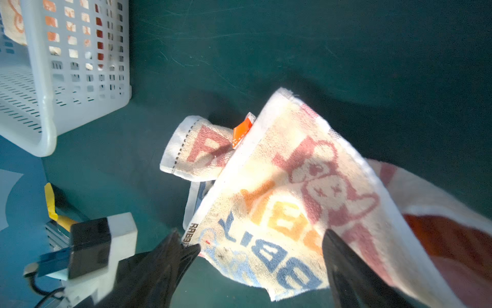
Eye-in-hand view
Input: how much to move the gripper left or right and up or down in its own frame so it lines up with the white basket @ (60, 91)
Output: Shift 15.9 centimetres to the left and 5.9 centimetres up.
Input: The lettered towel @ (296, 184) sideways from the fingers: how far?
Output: Approximately 4.7 centimetres to the right.
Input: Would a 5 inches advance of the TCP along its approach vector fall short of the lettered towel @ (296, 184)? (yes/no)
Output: No
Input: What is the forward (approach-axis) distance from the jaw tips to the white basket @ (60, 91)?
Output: Still 9.3 centimetres.
